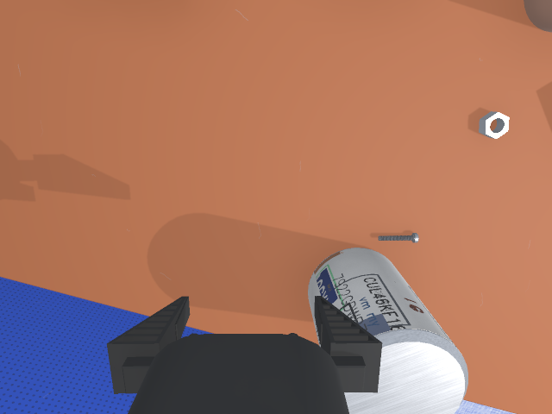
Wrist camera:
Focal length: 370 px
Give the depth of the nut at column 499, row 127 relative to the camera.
25.8 centimeters.

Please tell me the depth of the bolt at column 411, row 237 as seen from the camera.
28.0 centimeters.

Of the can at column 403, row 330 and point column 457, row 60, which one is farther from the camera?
Point column 457, row 60.

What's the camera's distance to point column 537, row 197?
28.0 centimeters.

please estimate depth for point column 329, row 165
26.5 centimeters.

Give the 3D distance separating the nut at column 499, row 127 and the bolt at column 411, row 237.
9.9 centimeters.

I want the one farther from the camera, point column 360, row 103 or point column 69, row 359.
Point column 69, row 359.

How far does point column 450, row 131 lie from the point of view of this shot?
26.2 centimeters.

